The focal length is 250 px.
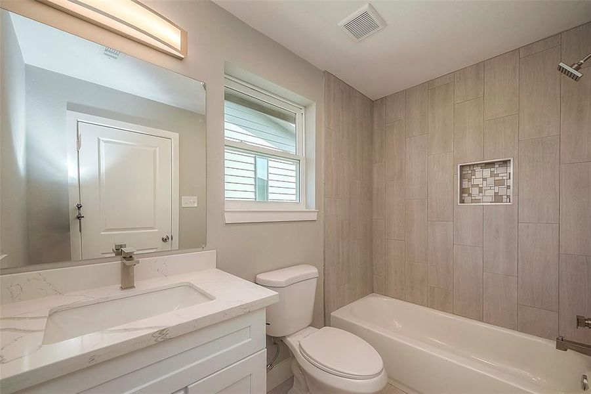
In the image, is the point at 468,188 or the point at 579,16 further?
the point at 468,188

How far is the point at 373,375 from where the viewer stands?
1224mm

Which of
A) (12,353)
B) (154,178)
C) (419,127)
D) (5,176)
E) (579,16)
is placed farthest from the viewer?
(419,127)

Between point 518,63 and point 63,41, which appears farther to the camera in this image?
point 518,63

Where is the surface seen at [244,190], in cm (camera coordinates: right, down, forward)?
(-36, -4, 172)

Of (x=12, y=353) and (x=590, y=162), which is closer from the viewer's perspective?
(x=12, y=353)

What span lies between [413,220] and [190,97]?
2.10 metres

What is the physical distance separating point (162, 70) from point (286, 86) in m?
0.86

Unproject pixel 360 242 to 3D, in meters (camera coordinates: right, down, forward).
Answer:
(0.64, 0.45, 2.44)

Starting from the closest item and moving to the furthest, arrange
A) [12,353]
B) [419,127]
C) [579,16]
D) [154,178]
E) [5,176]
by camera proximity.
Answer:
[12,353] < [5,176] < [154,178] < [579,16] < [419,127]

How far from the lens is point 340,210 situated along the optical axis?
2.21 meters

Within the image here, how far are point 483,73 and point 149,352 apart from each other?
2.67 m

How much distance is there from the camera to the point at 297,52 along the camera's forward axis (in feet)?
6.10

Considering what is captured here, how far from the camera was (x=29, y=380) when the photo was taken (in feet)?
1.70

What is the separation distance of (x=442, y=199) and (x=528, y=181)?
564mm

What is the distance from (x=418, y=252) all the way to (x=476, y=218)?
1.85 ft

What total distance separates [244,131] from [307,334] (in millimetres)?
1440

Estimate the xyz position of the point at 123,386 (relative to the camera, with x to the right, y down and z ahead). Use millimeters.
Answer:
(-459, 506, 658)

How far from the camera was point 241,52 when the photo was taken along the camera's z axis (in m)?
1.54

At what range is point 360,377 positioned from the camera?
1.21 m

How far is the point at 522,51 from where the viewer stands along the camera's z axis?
177cm

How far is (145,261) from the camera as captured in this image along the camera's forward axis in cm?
113

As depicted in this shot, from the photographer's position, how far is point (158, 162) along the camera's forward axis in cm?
120
